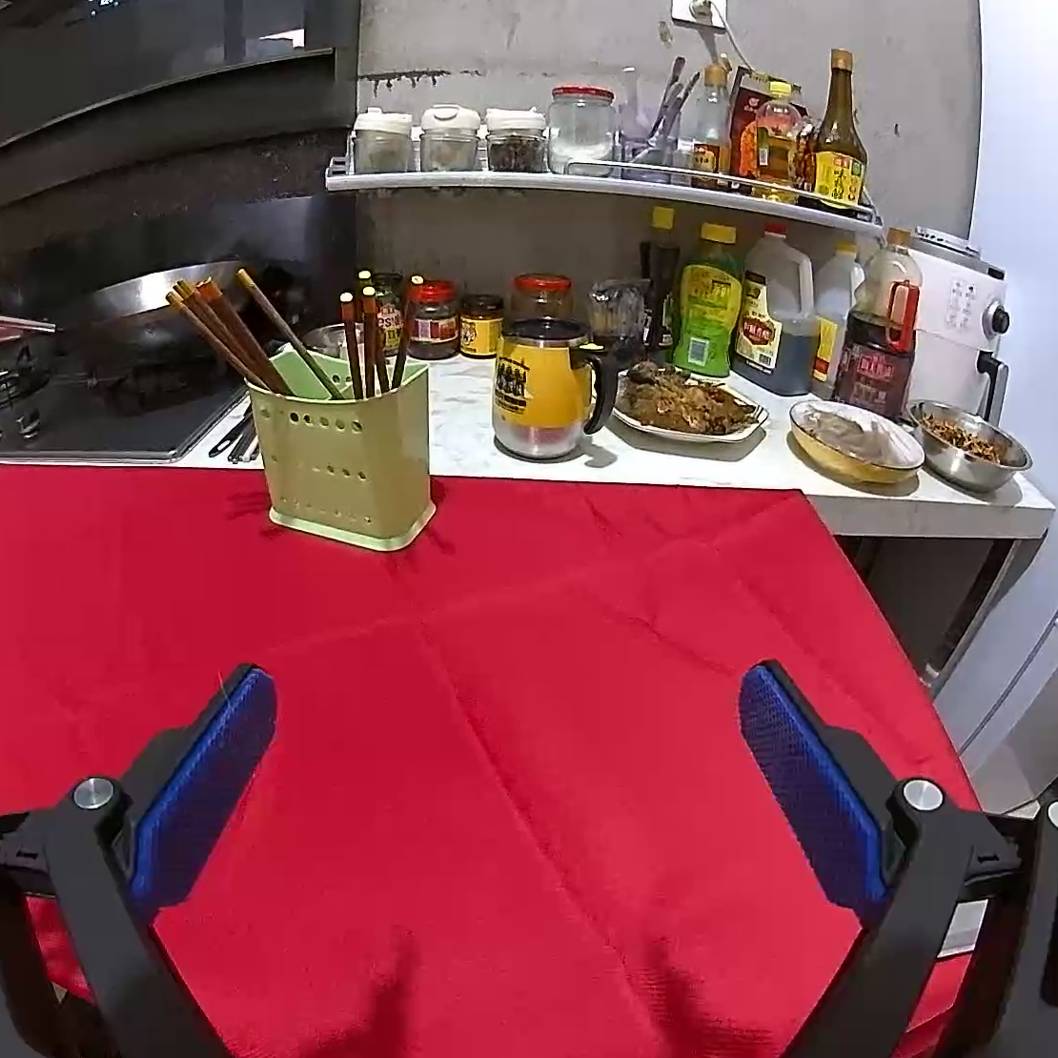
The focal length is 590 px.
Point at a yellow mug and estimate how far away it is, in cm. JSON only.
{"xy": [547, 376], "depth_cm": 55.4}
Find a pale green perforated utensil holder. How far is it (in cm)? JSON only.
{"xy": [346, 467], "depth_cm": 43.7}
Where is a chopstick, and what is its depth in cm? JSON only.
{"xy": [346, 299], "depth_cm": 30.9}
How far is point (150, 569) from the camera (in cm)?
42.8
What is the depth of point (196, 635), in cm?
37.3
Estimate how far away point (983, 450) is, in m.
0.619
